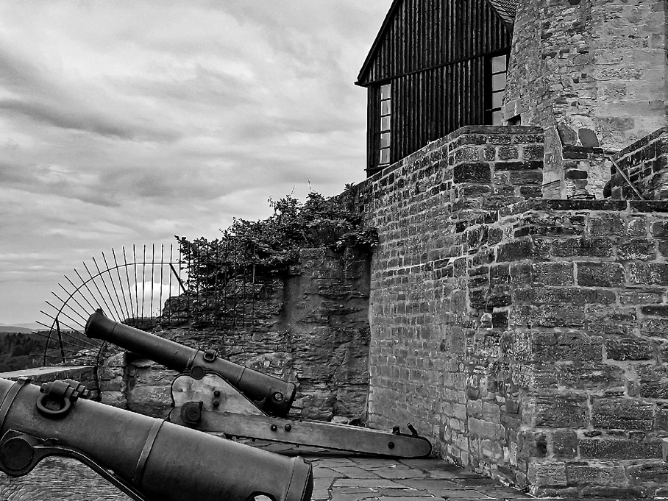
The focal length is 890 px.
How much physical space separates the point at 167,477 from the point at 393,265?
7.71 metres

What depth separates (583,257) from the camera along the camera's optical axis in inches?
279

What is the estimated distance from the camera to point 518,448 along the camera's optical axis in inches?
280

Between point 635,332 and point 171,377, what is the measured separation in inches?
216

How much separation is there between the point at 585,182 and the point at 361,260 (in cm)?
320

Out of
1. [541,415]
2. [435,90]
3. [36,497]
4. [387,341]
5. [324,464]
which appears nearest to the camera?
[36,497]

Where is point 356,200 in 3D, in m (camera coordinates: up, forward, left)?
(0.66, 11.79, -0.29)

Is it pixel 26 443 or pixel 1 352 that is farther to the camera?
pixel 1 352

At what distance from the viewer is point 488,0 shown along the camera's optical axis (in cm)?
1892

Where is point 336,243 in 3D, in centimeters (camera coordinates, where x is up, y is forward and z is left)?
(8, 1120, -2)

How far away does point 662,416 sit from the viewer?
7.05 metres

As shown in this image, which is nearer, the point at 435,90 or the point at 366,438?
the point at 366,438

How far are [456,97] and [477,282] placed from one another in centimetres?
1243

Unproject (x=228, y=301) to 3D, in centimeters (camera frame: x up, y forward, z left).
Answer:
(-63, 1102, 131)

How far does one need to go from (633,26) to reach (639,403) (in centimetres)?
1034

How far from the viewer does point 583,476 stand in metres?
6.93

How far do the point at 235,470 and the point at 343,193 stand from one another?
9319 millimetres

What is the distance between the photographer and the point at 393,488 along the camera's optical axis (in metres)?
7.18

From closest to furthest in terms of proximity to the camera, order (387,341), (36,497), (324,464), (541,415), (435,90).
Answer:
(36,497)
(541,415)
(324,464)
(387,341)
(435,90)

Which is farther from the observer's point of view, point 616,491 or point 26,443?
point 616,491

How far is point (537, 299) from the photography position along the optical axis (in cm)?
705

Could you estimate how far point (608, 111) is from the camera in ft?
51.6

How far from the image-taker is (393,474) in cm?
789
